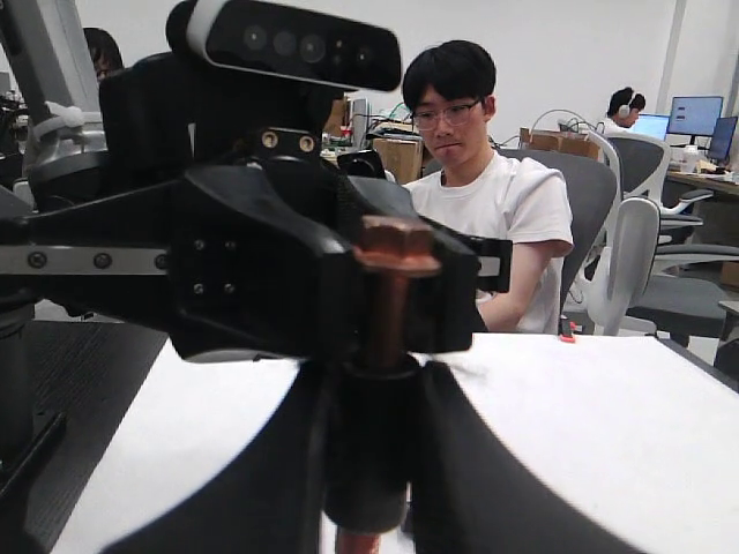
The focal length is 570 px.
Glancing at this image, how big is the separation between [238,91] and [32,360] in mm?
470

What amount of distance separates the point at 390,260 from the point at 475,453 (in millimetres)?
36

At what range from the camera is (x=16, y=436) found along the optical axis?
0.375 meters

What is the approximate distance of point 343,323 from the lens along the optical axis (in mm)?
100

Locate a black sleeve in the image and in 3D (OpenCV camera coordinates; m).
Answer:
[370,450], at (-0.001, 0.036, 0.102)

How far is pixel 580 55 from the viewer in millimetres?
3731

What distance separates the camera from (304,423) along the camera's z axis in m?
0.090

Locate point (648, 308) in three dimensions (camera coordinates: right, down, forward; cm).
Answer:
(91.9, 19.3, 191.8)

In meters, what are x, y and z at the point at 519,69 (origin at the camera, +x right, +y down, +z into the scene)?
(0.936, -1.191, 3.716)

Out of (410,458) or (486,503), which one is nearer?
(486,503)

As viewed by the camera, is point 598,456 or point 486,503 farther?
point 598,456

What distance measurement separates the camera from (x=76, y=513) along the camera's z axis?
0.347 meters

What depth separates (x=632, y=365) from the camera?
2.104 feet

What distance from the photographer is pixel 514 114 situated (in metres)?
3.803

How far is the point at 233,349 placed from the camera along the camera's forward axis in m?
0.142

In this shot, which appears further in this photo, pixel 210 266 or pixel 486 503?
pixel 210 266

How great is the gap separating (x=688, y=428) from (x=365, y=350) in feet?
1.690

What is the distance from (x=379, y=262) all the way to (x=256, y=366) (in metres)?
0.485
